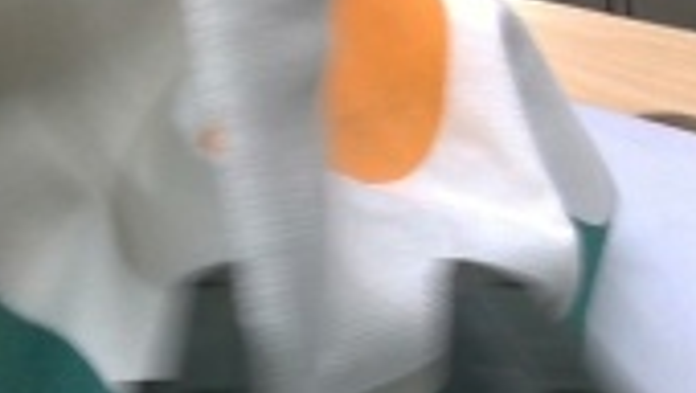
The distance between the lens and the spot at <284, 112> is 3.8 inches.
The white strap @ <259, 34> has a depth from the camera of 3.8 inches.
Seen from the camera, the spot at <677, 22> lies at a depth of 63.2 inches.
